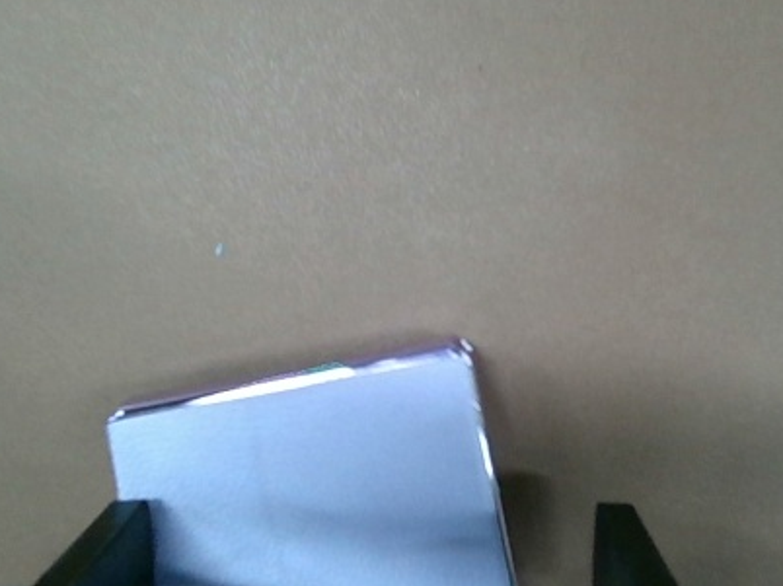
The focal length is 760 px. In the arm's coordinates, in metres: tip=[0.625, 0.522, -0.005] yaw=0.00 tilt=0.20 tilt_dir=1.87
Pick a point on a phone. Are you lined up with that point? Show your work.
Phone: pixel (320, 526)
Spot straight below the gripper: (381, 520)
Gap right in the image ~ -0.010 m
Gap up in the image ~ 0.004 m
Image right, in the arm's axes = (cos(yaw), sin(yaw)) = (cos(0.00), sin(0.00)) = (1.000, 0.000)
Image up, in the arm's axes = (-sin(yaw), cos(yaw)) = (0.000, 1.000)
Move = gap right * image right + gap up * image up = -0.010 * (1.000, 0.000) + 0.004 * (0.000, 1.000) = (-0.010, 0.004) m
Target = tip + move = (0.625, 0.522) + (-0.010, 0.004) = (0.615, 0.526) m
Length of the move = sqrt((-0.010)**2 + 0.004**2) = 0.011 m
Lined up (within 0.02 m)? 0.011 < 0.02, so yes
